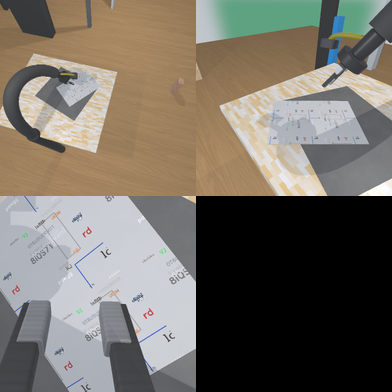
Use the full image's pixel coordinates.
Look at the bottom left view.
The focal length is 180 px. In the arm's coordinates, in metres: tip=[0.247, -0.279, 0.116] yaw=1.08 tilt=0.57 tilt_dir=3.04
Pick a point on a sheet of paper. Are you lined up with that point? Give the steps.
Sheet of paper: at (88, 263)
Going straight down, the gripper lands at: (100, 287)
Error right in the picture ≈ -0.016 m
Error up in the picture ≈ 0.030 m
Picture right, in the arm's axes = (cos(yaw), sin(yaw)) = (cos(1.08), sin(1.08)) = (0.471, 0.882)
Picture up, in the arm's axes = (-sin(yaw), cos(yaw)) = (-0.882, 0.471)
Move = error right × picture right + error up × picture up = -0.016 × (0.471, 0.882) + 0.030 × (-0.882, 0.471) = (-0.034, 0.000) m
Target = tip + move = (0.247, -0.279) + (-0.034, 0.000) = (0.213, -0.279) m
Length of the move = √((-0.034)² + 0.000²) = 0.034 m
Lined up (within 0.02 m)? 0.034 ≥ 0.02, so no
